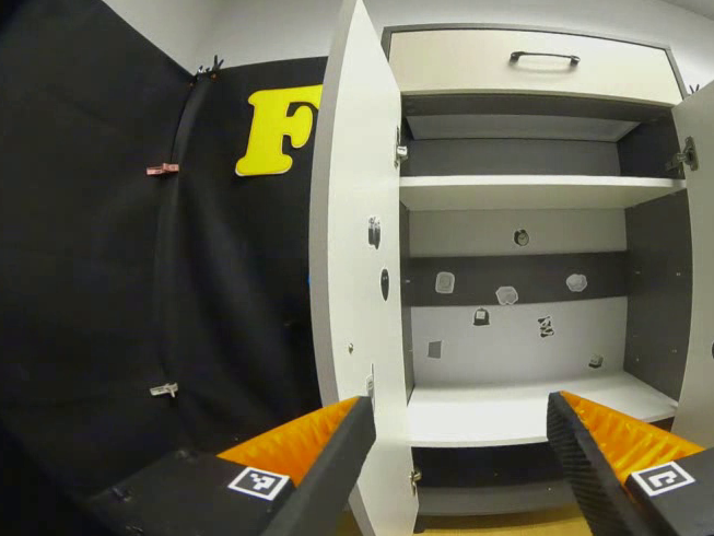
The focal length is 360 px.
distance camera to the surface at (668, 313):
44.2 centimetres
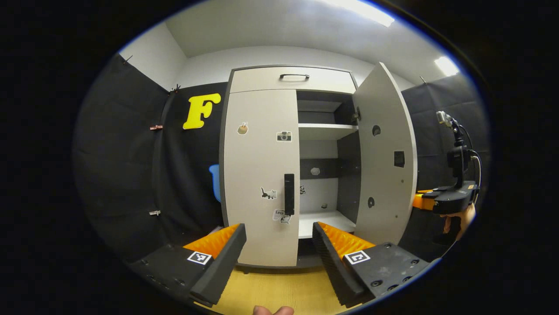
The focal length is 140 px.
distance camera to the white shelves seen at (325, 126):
47.1 centimetres
